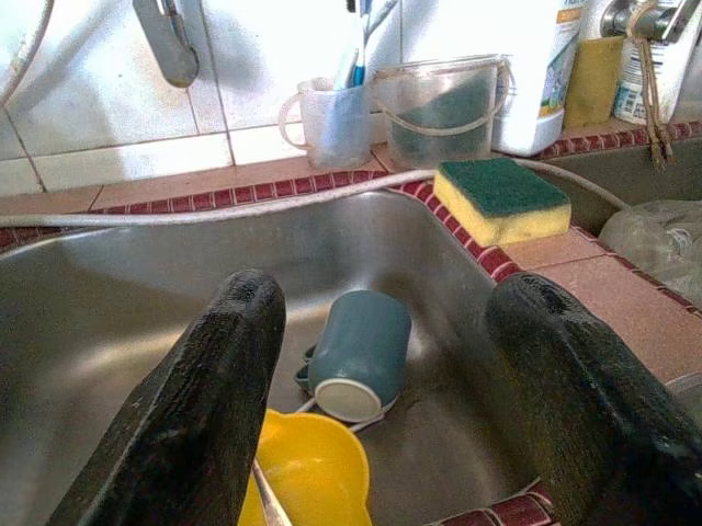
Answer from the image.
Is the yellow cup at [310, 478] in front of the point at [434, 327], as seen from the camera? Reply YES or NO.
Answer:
YES.
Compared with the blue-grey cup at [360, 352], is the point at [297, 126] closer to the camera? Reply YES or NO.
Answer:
NO.
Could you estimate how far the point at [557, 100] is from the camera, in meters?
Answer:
Approx. 0.432 m.
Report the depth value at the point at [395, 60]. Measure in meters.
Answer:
Approx. 0.461 m.
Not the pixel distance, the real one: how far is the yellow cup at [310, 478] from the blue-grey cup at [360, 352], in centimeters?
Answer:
Approx. 10.0 cm.
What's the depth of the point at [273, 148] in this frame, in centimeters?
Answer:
Approx. 47.5 cm.
